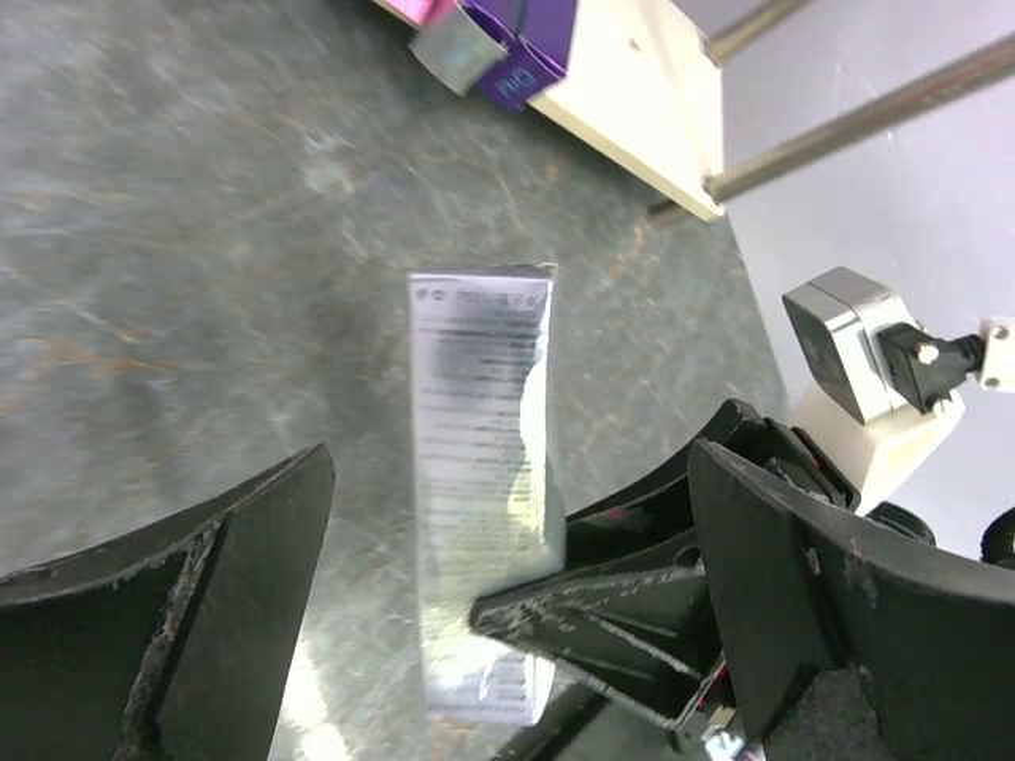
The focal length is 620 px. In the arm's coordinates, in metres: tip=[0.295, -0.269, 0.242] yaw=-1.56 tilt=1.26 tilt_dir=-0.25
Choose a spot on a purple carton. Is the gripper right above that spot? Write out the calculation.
Purple carton: pixel (505, 48)
Going straight down, the gripper lands at: (242, 519)
Offset right in the image ~ 0.079 m
Offset up in the image ~ 0.258 m
Image right, in the arm's axes = (cos(yaw), sin(yaw)) = (cos(-1.56), sin(-1.56)) = (0.011, -1.000)
Image up, in the arm's axes = (-sin(yaw), cos(yaw)) = (1.000, 0.011)
Move = offset right * image right + offset up * image up = 0.079 * (0.011, -1.000) + 0.258 * (1.000, 0.011) = (0.259, -0.076) m
Goal = tip + move = (0.295, -0.269) + (0.259, -0.076) = (0.554, -0.345) m
Distance to move = sqrt(0.259**2 + (-0.076)**2) = 0.270 m
Lined up (within 0.02 m)? 0.270 >= 0.02, so no
